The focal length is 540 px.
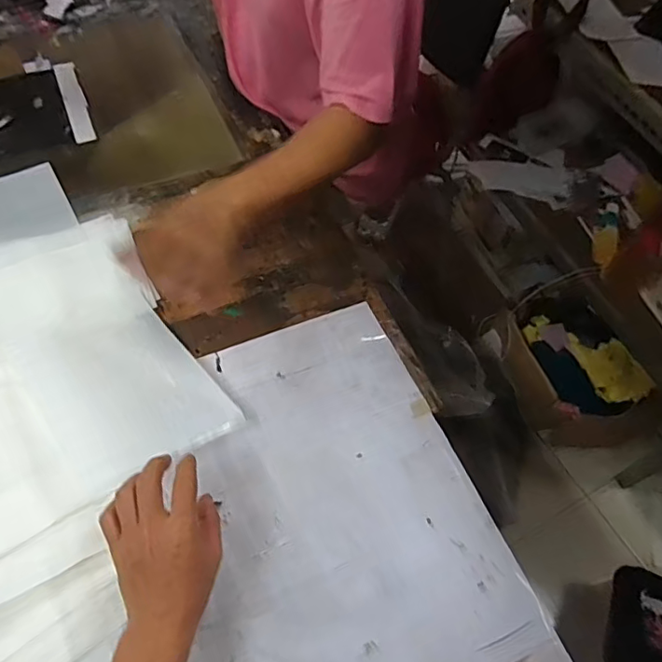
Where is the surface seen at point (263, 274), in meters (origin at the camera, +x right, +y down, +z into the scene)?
(-0.089, -0.070, 0.726)

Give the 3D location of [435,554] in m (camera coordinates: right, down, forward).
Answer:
(0.107, 0.230, 0.534)

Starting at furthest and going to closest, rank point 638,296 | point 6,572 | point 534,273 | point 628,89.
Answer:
point 534,273 > point 638,296 > point 628,89 > point 6,572

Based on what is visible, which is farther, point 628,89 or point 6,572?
point 628,89

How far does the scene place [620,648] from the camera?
3.541 ft

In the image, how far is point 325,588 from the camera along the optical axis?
508 mm

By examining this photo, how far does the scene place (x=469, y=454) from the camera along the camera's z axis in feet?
4.43

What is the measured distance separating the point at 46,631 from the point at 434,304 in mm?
1426

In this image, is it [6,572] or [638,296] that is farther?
[638,296]

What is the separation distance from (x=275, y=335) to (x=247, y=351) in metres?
0.04

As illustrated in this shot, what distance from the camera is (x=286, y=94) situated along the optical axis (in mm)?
862

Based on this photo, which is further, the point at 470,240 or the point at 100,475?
the point at 470,240

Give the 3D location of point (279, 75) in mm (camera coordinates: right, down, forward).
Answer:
(-76, -368, 844)

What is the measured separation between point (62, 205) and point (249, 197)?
322 millimetres

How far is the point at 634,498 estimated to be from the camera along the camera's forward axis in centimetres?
140.2

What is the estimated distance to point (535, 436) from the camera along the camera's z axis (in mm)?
1455

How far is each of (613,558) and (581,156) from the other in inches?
43.49

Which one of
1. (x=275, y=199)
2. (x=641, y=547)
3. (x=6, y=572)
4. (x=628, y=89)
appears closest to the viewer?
(x=6, y=572)

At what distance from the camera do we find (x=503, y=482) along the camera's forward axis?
135.1cm

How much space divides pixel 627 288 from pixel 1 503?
4.031ft

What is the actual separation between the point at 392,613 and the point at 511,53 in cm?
134.5

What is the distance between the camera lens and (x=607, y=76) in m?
1.09

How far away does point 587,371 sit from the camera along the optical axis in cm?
148.7
